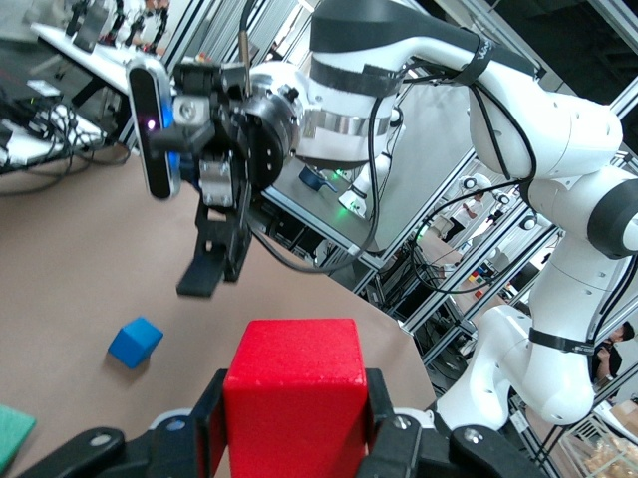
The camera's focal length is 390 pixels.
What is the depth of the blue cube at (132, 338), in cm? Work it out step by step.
Actual size ≈ 5.2 cm
Edges: (120, 329), (150, 353)
Size in pixels = √((150 - 120)² + (353 - 329)²) = 38 px
Distance = focal length × actual size / size in pixels = 390 × 5.2 / 38 = 53.4 cm
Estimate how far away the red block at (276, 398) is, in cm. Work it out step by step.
Actual size ≈ 4.8 cm
Edges: (224, 398), (366, 398)
Size in pixels = 366 - 224 = 142 px
Distance = focal length × actual size / size in pixels = 390 × 4.8 / 142 = 13.2 cm
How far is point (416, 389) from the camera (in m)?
1.056
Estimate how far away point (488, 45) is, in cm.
39.0
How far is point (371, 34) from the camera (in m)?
0.348
